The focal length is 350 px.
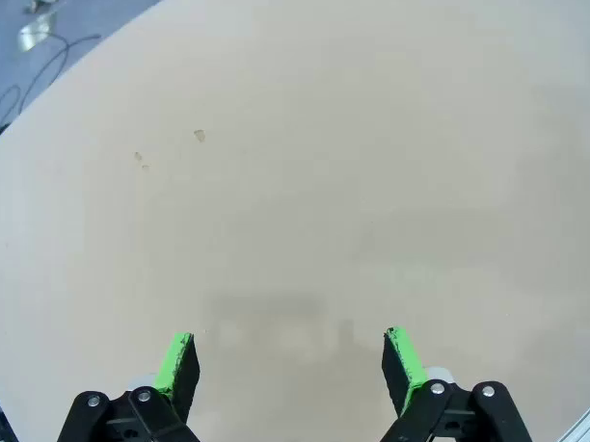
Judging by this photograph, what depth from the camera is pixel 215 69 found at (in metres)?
0.286

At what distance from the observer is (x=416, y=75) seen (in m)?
0.265

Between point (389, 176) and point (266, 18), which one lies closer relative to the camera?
point (389, 176)

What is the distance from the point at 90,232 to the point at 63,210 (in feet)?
0.142

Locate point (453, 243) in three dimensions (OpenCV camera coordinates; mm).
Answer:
(116, 16, 239)

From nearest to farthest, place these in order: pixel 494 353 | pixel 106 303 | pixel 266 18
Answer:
pixel 494 353, pixel 106 303, pixel 266 18

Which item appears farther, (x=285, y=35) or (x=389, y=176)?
(x=285, y=35)

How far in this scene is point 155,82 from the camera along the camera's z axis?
290 mm

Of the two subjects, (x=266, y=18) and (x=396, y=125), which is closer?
(x=396, y=125)

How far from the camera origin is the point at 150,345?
9.68 inches

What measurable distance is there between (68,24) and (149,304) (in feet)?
6.824

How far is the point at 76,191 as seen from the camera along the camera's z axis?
0.278 metres

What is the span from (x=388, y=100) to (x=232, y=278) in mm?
185

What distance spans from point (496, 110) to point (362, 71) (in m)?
0.121

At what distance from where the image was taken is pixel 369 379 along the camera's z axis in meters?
0.230

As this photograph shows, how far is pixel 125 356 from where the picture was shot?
245 mm

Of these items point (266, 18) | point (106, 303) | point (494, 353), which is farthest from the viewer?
point (266, 18)

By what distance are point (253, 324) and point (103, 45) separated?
0.329 m

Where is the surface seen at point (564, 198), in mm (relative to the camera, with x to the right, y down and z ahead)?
(227, -20, 233)

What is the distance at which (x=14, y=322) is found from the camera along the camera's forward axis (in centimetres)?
26.1

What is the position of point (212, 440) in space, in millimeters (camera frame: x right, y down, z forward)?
(-64, 170, 229)

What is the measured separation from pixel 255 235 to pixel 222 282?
0.141 feet

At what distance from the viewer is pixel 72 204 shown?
276 millimetres
